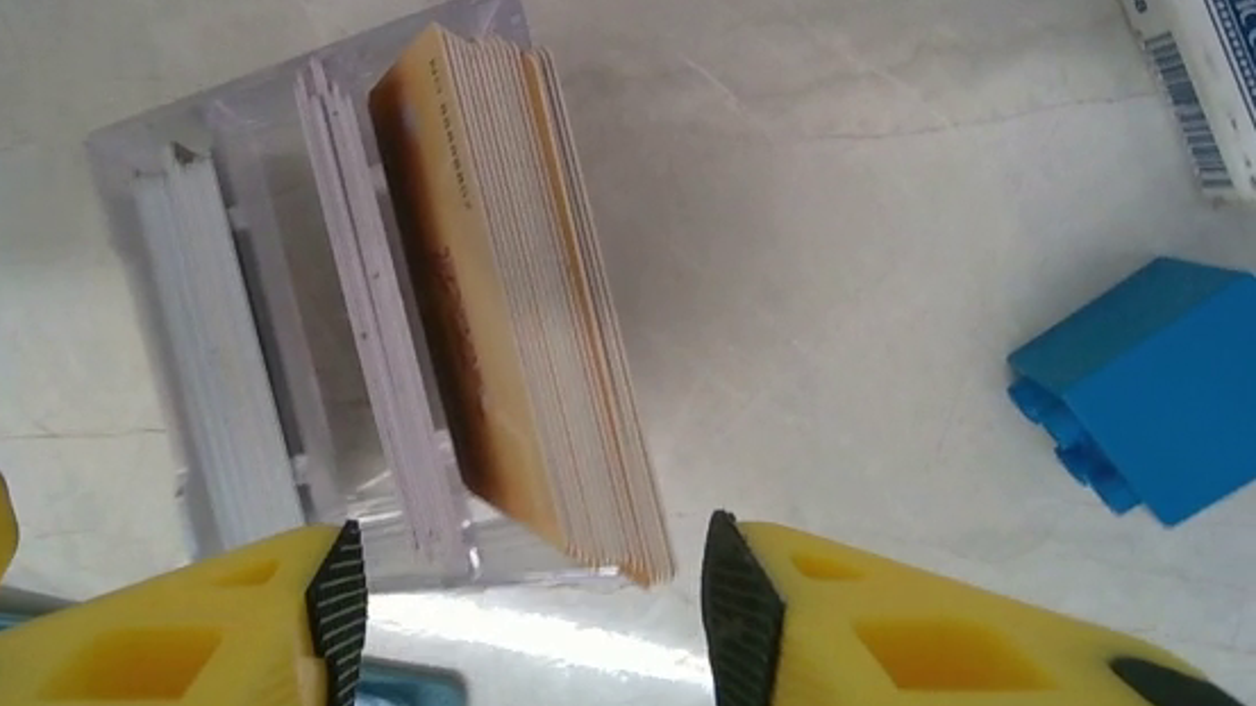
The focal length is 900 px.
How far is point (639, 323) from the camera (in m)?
0.21
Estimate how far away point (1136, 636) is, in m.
0.19
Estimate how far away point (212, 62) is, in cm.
22.9
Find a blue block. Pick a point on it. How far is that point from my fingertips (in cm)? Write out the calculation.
Where the fingertips would meet: pixel (532, 571), depth ≈ 9.3 cm
Blue block: pixel (1143, 384), depth ≈ 16.2 cm
Forward = object depth − fingertip depth = 16.2 − 9.3 = 6.9 cm
Right of the fingertips ≈ 11.3 cm
Down from the fingertips ≈ -0.8 cm
Straight-line distance = √(forward² + right² + down²) = √(6.9² + 11.3² + (-0.8)²) = 13.3 cm
